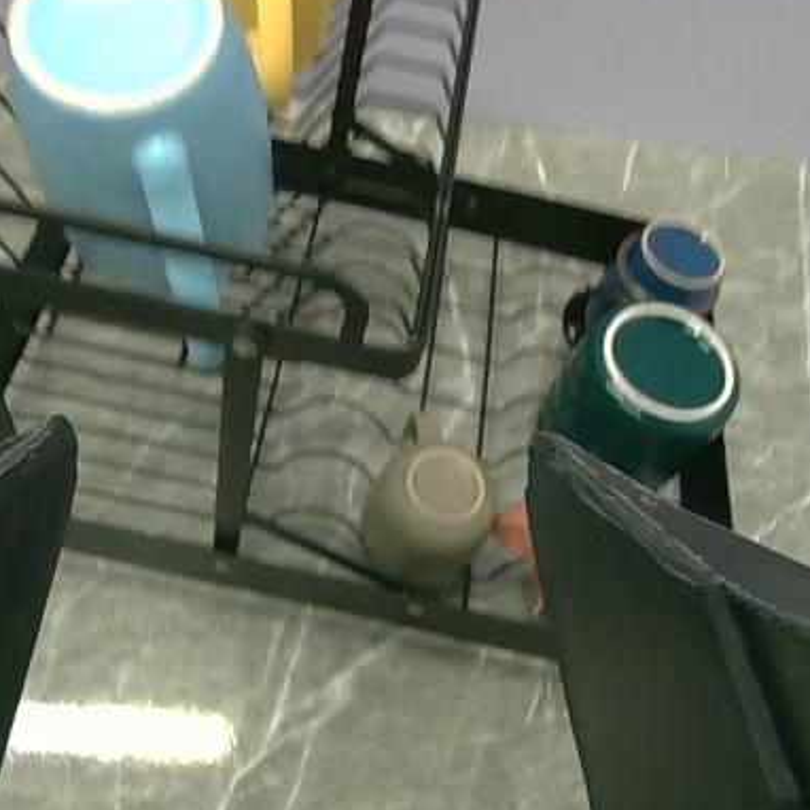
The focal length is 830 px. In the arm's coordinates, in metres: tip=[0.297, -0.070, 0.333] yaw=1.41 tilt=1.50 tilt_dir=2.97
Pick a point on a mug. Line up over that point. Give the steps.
Mug: pixel (138, 98)
Spot straight below the gripper: (227, 753)
Error right in the picture: about -0.044 m
Error up in the picture: about 0.105 m
Picture right, in the arm's axes = (cos(yaw), sin(yaw)) = (cos(1.41), sin(1.41)) = (0.160, 0.987)
Picture up, in the arm's axes = (-sin(yaw), cos(yaw)) = (-0.987, 0.160)
Move = error right * picture right + error up * picture up = -0.044 * (0.160, 0.987) + 0.105 * (-0.987, 0.160) = (-0.111, -0.027) m
Goal = tip + move = (0.297, -0.070) + (-0.111, -0.027) = (0.186, -0.097) m
Distance to move = sqrt((-0.111)^2 + (-0.027)^2) = 0.114 m
Lined up already (within 0.02 m)? 0.114 >= 0.02, so no
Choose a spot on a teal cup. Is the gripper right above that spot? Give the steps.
Teal cup: pixel (643, 395)
Spot straight below the gripper: (227, 753)
Error right in the picture: about 0.190 m
Error up in the picture: about 0.152 m
Picture right, in the arm's axes = (cos(yaw), sin(yaw)) = (cos(1.41), sin(1.41)) = (0.160, 0.987)
Picture up, in the arm's axes = (-sin(yaw), cos(yaw)) = (-0.987, 0.160)
Move = error right * picture right + error up * picture up = 0.190 * (0.160, 0.987) + 0.152 * (-0.987, 0.160) = (-0.120, 0.212) m
Goal = tip + move = (0.297, -0.070) + (-0.120, 0.212) = (0.177, 0.142) m
Distance to move = sqrt((-0.120)^2 + 0.212^2) = 0.244 m
Lined up (within 0.02 m)? 0.244 >= 0.02, so no
